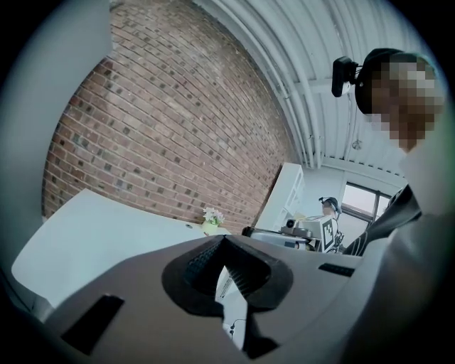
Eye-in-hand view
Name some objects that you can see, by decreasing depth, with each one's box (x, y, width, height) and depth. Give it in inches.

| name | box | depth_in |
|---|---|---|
| white shelf | [255, 163, 49, 68] | 52.4 |
| white flower pot | [202, 221, 16, 14] | 31.8 |

